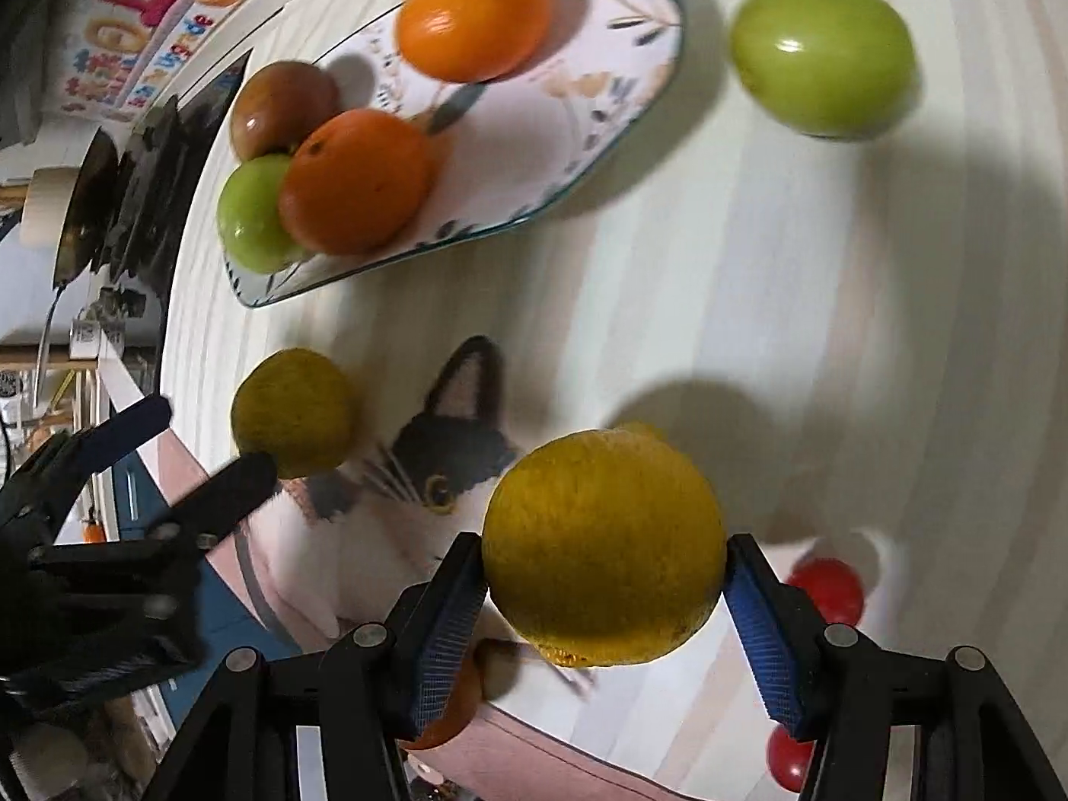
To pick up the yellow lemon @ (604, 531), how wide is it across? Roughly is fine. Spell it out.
five centimetres

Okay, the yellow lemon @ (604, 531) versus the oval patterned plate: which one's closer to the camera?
the yellow lemon

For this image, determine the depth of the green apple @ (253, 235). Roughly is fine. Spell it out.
sixteen centimetres

